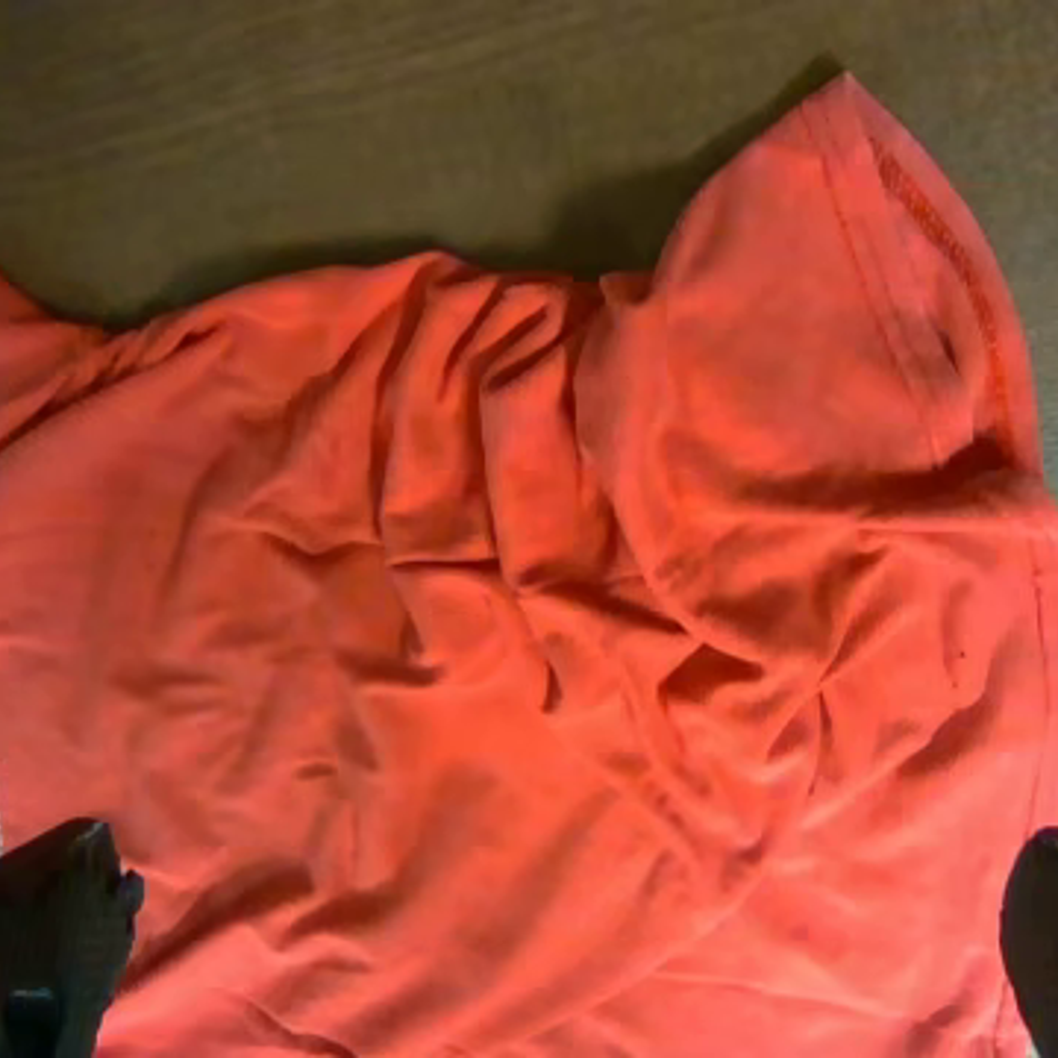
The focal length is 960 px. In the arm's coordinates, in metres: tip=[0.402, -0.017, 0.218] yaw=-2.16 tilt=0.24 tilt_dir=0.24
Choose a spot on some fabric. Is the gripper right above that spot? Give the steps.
Fabric: at (509, 598)
Where the gripper would land: (687, 466)
Gap right in the image ≈ -0.056 m
Gap up in the image ≈ -0.047 m
Image right, in the arm's axes = (cos(yaw), sin(yaw)) = (cos(-2.16), sin(-2.16)) = (-0.556, -0.831)
Image up, in the arm's axes = (-sin(yaw), cos(yaw)) = (0.831, -0.556)
Move = gap right × image right + gap up × image up = -0.056 × (-0.556, -0.831) + (-0.047) × (0.831, -0.556) = (-0.008, 0.073) m
New position = tip + move = (0.402, -0.017) + (-0.008, 0.073) = (0.394, 0.056) m
Distance to move = √((-0.008)² + 0.073²) = 0.073 m
Lined up (within 0.02 m)? 0.073 ≥ 0.02, so no
